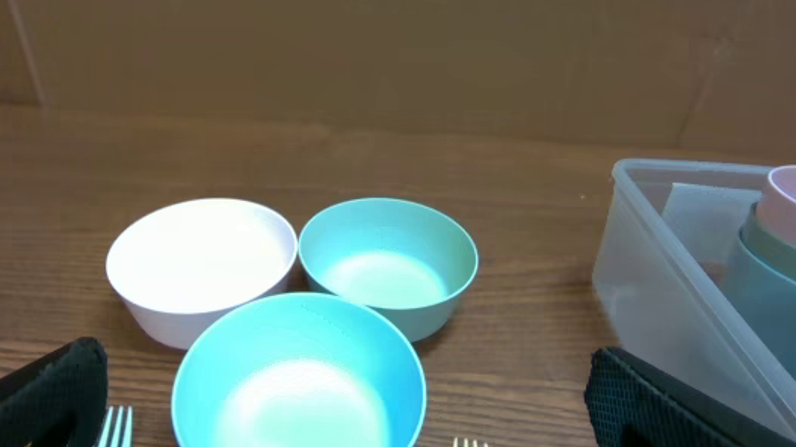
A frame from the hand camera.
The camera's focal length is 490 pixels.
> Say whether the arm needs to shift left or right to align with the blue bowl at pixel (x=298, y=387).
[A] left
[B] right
A
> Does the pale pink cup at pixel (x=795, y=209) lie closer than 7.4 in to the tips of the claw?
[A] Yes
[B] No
B
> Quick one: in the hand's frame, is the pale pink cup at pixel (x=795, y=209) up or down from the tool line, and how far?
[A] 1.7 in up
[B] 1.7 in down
B
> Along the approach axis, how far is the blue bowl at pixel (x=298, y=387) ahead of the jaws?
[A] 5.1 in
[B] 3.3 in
A
